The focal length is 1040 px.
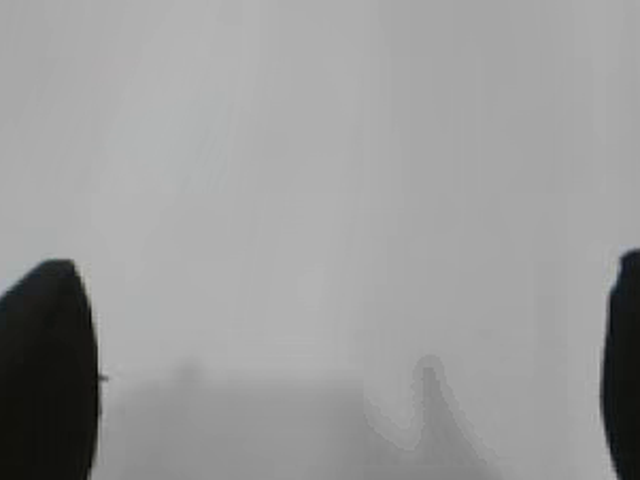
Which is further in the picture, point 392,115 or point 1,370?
point 392,115

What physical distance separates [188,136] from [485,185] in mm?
93

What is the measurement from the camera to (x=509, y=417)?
11.25 inches

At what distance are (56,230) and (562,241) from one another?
14.9cm

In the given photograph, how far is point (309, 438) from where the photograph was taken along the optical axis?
0.931ft

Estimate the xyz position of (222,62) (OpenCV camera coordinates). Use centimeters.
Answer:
(-3.2, -5.8, 33.6)

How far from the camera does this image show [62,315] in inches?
4.31

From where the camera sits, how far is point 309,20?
344mm

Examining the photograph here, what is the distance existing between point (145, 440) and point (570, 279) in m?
0.126

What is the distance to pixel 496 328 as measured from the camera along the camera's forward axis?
297 mm

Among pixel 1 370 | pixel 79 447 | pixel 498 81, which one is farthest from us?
pixel 498 81

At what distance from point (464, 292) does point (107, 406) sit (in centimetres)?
10.3

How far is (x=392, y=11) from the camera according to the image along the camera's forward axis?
345 millimetres

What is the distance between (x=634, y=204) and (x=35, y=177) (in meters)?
0.181

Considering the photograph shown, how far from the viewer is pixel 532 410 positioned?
0.287 meters

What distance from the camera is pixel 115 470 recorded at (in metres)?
0.281

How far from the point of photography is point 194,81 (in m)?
0.333

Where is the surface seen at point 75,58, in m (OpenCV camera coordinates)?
(-0.079, -0.059, 0.337)

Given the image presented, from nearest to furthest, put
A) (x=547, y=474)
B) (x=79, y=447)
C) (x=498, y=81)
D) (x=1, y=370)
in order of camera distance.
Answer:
(x=1, y=370) < (x=79, y=447) < (x=547, y=474) < (x=498, y=81)

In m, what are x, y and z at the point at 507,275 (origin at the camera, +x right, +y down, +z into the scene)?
(0.054, 0.010, 0.304)

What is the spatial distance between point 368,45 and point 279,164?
2.11 inches

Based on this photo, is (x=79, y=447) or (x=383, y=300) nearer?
(x=79, y=447)

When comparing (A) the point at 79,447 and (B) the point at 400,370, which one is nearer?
(A) the point at 79,447
